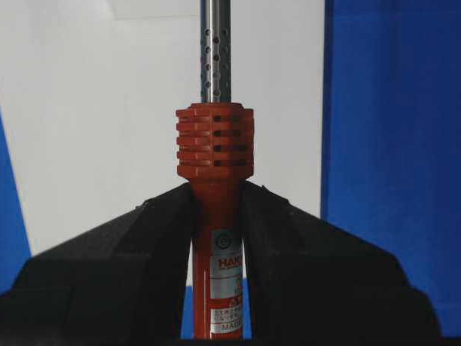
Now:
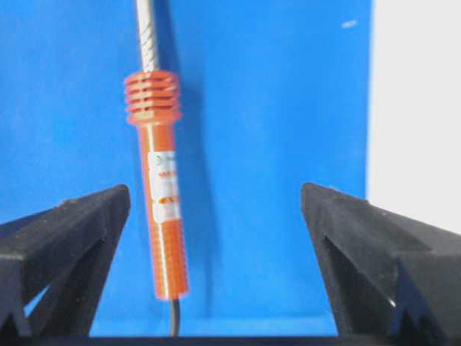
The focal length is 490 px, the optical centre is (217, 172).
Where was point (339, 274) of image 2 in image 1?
on the gripper
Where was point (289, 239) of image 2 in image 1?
out of view
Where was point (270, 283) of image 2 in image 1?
out of view
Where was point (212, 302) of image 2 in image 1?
out of view
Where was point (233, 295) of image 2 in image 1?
out of view
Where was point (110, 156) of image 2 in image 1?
out of view
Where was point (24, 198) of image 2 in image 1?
out of view
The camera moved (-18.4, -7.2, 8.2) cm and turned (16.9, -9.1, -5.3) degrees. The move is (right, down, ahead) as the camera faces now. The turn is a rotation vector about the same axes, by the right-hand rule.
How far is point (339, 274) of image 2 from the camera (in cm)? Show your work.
In image 1: it moves with the camera, so can't triangulate
Depth ~ 13.3 cm
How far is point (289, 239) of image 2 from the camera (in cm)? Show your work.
In image 1: out of view, so can't triangulate
Depth ~ 26.1 cm
